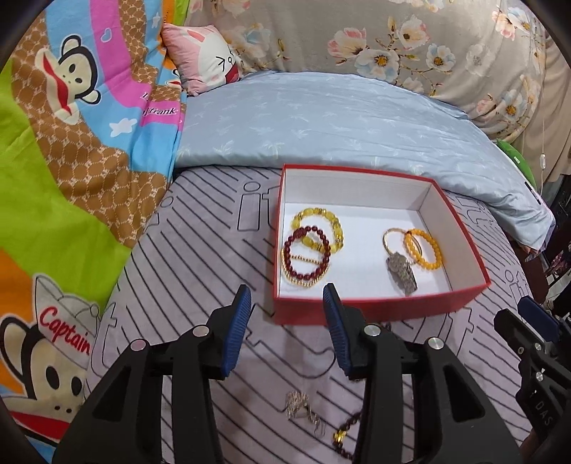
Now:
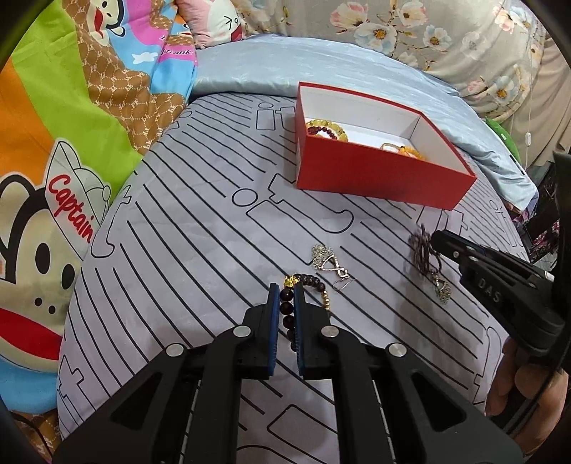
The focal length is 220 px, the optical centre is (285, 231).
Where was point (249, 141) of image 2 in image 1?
[229, 252]
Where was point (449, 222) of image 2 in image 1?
[453, 328]
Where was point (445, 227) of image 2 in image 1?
[446, 338]
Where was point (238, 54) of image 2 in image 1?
[228, 106]
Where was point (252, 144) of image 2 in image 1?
[231, 256]
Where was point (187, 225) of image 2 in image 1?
hidden
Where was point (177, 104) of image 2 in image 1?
[159, 186]
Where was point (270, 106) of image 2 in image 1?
[256, 188]
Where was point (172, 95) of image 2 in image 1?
[152, 175]
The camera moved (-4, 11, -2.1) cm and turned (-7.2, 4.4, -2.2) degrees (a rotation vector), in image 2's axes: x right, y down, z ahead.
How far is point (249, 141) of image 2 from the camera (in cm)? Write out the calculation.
Same point in image 1: (229, 252)
Lens distortion: too large to triangulate
Estimated depth ≈ 27.4 cm
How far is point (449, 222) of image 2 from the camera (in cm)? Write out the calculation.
Same point in image 1: (453, 328)
Lens distortion: too large to triangulate
Estimated depth ≈ 23.3 cm
